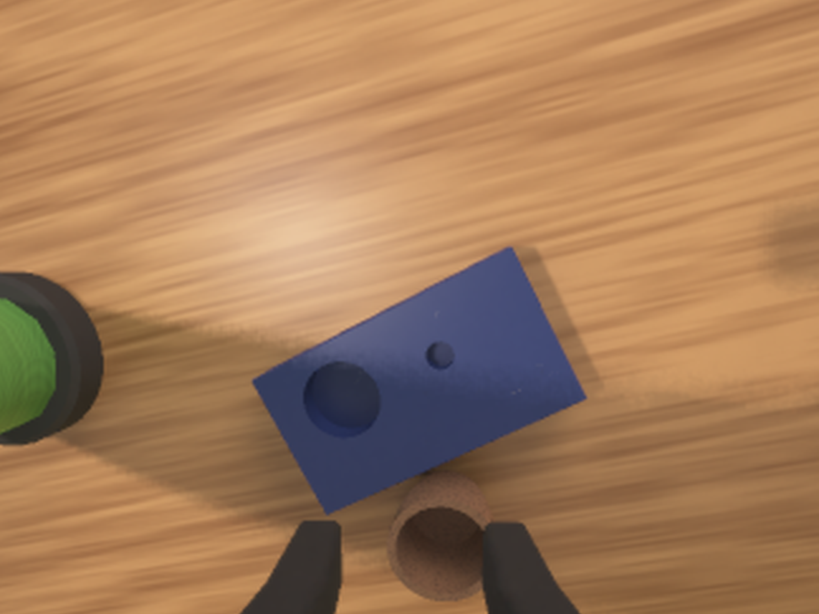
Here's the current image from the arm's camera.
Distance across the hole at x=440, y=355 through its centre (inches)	0.5 inches
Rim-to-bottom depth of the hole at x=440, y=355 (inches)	0.3 inches
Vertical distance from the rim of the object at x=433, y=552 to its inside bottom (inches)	1.3 inches
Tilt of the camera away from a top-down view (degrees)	10 deg
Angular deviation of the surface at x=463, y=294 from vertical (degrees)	90 deg
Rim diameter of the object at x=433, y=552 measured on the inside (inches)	1.6 inches
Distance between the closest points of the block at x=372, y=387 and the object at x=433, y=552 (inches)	0.3 inches
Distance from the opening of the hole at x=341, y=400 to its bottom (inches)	0.5 inches
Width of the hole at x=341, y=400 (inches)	1.4 inches
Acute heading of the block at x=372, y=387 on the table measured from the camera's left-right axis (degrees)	28 deg
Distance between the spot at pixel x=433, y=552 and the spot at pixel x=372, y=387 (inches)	3.4 inches
